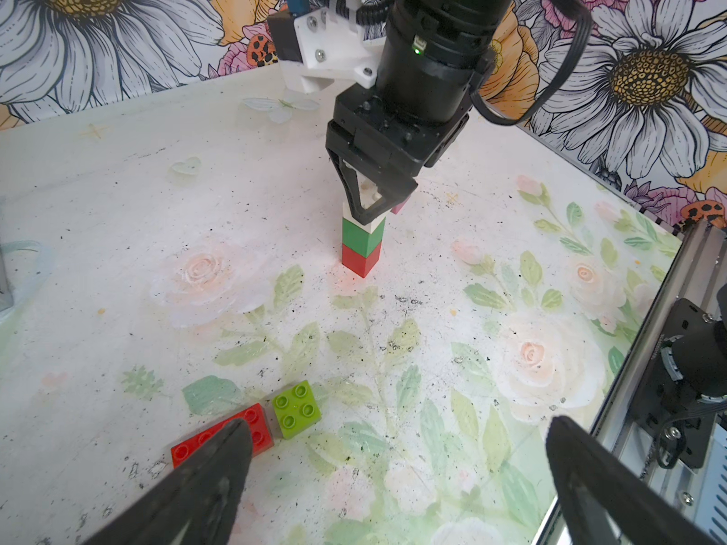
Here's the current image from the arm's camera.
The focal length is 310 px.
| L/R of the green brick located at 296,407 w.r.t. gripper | Left |
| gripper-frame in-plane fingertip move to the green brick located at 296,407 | Left 3.4 inches / down 4.8 inches |
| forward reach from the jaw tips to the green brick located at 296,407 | 4.4 inches |
